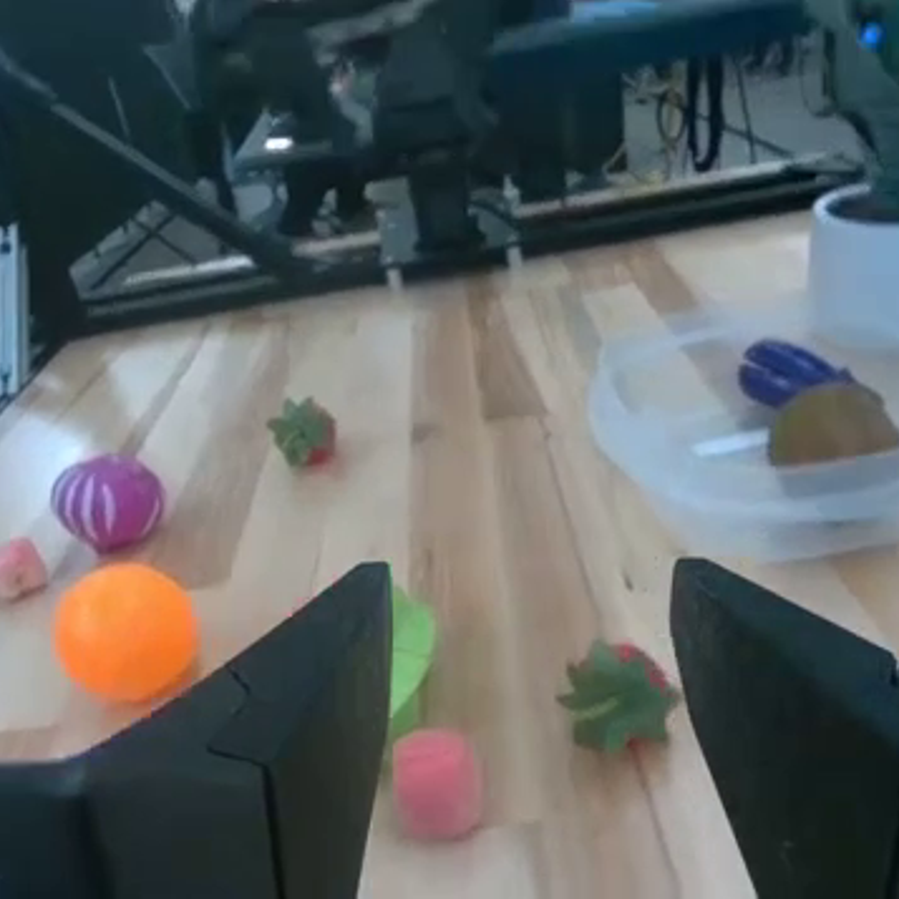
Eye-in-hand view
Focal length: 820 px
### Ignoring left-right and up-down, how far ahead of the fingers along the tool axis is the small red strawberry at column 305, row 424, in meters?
0.34 meters

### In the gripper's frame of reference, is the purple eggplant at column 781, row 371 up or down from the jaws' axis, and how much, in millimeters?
50 millimeters down

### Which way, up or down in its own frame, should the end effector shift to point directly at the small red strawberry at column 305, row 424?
down

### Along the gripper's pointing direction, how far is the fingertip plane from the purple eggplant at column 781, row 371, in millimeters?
301 millimeters

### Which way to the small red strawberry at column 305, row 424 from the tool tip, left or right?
left

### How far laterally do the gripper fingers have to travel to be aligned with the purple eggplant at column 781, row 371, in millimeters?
151 millimeters to the right

